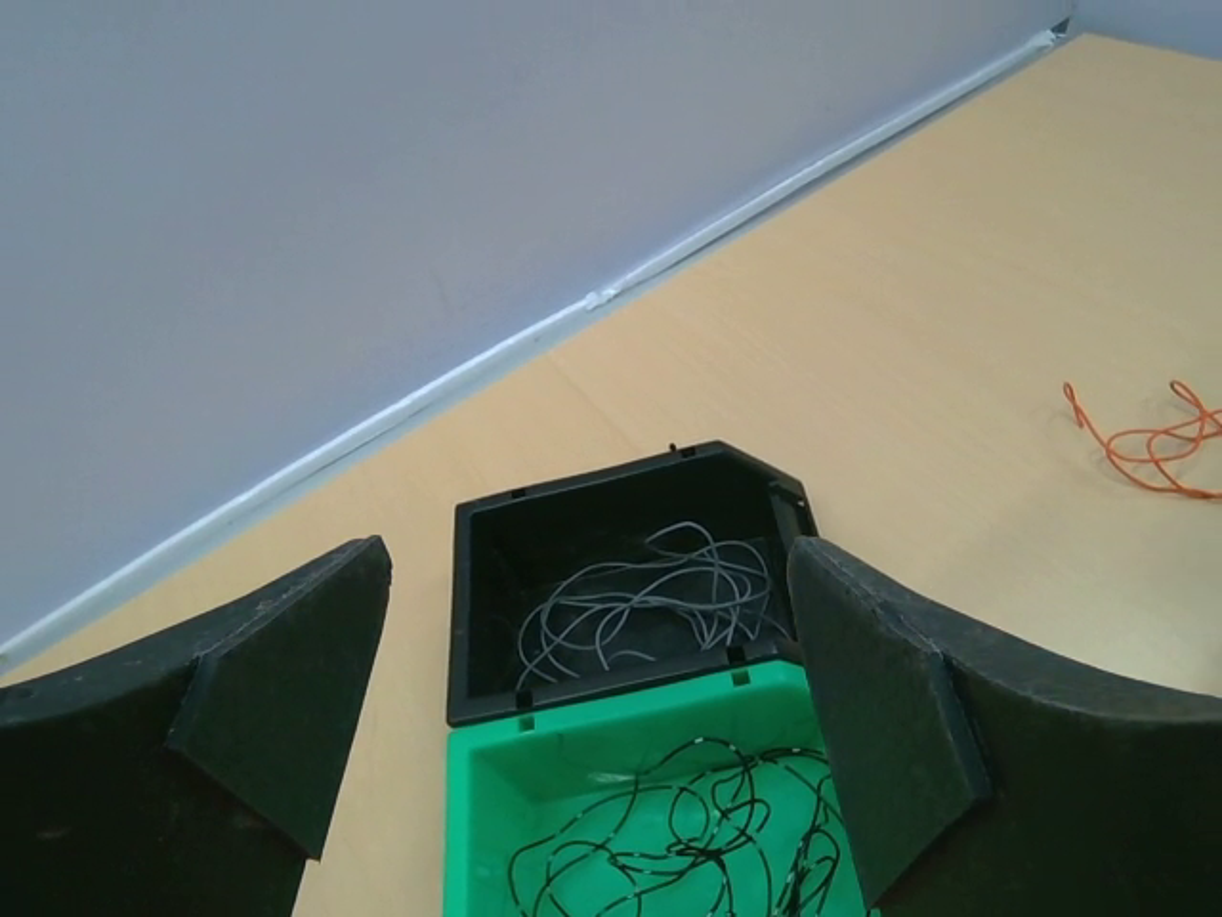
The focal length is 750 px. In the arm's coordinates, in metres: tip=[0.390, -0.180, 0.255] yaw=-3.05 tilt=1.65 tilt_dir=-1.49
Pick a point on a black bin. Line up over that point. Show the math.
Black bin: at (573, 493)
Going straight down, the gripper lands at: (736, 874)
Offset right in the image: about -0.055 m
Offset up in the image: about 0.159 m
Image right, in the arm's axes = (cos(yaw), sin(yaw)) = (cos(-3.05), sin(-3.05)) = (-0.996, -0.091)
Image up, in the arm's axes = (-sin(yaw), cos(yaw)) = (0.091, -0.996)
Move = offset right * image right + offset up * image up = -0.055 * (-0.996, -0.091) + 0.159 * (0.091, -0.996) = (0.069, -0.153) m
Target = tip + move = (0.390, -0.180) + (0.069, -0.153) = (0.459, -0.333) m
Length of the move = sqrt(0.069^2 + (-0.153)^2) = 0.168 m
Lined up before moving (within 0.02 m)? 0.168 >= 0.02, so no
